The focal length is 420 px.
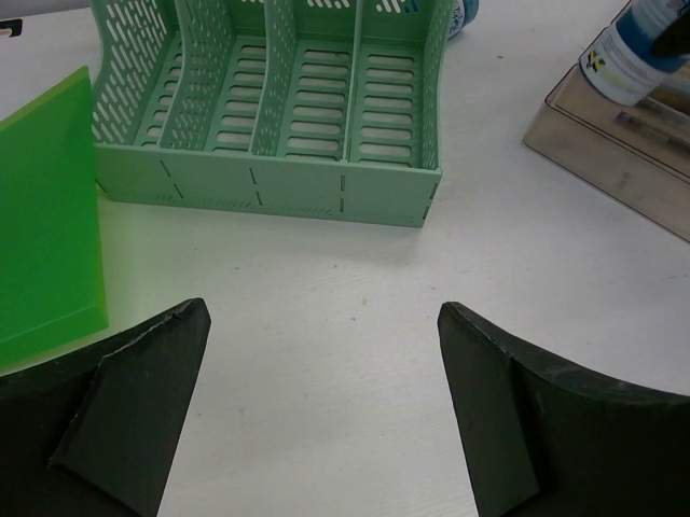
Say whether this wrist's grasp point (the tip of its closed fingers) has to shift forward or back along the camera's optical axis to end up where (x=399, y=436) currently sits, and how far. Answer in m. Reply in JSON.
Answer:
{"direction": "forward", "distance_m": 0.195}

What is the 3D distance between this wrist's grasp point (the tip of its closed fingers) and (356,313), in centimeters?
24.3

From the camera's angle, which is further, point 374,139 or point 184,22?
point 374,139

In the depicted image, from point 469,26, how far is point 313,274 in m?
0.412

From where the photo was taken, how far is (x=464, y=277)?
0.405 m

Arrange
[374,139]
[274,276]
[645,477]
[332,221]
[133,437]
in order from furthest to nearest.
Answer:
[374,139], [332,221], [274,276], [133,437], [645,477]

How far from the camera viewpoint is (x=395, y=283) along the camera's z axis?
0.402 m

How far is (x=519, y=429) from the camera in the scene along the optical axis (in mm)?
83

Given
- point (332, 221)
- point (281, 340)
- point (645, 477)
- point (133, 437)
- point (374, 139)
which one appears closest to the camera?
point (645, 477)

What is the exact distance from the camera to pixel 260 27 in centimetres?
52.5

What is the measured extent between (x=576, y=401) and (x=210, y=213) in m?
0.412

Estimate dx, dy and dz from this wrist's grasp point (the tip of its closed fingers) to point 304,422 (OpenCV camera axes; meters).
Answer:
(-0.021, 0.116, 0.199)

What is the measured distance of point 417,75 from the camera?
20.15 inches

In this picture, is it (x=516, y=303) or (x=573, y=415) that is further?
(x=516, y=303)

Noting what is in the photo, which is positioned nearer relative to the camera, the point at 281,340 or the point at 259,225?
the point at 281,340

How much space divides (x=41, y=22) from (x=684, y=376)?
0.834m

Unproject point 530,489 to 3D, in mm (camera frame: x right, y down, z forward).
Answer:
(36, 43, 78)

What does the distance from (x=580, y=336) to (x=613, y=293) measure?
2.35 inches

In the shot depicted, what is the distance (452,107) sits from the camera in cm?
49.7

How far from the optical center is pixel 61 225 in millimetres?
326

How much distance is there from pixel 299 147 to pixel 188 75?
130 millimetres

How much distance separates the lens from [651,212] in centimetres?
42.6

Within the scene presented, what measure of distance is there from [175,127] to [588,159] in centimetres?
41.3

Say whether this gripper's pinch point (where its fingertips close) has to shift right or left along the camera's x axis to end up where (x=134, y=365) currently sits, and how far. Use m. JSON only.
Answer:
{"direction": "left", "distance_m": 0.041}

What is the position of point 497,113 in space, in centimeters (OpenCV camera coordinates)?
(18.8, -17.5, 49.4)

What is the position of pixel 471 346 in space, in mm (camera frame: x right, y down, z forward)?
(36, 22, 112)

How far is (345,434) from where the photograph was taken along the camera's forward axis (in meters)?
0.345
